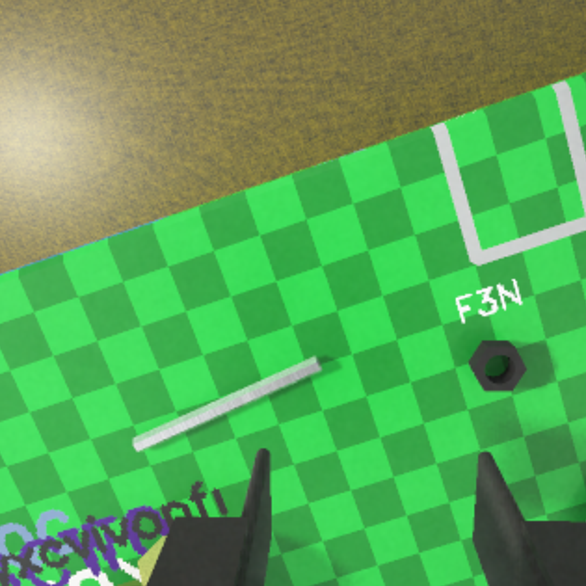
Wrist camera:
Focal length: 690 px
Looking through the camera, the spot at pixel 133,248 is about 7.4in away.
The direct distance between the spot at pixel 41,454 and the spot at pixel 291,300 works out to 3.4in.
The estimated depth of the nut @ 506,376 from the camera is 7.4in.
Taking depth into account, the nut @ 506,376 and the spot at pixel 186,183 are 30.7in apart.
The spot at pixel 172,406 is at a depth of 7.8in.
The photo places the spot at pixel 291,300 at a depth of 7.5in.
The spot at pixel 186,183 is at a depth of 36.4in.
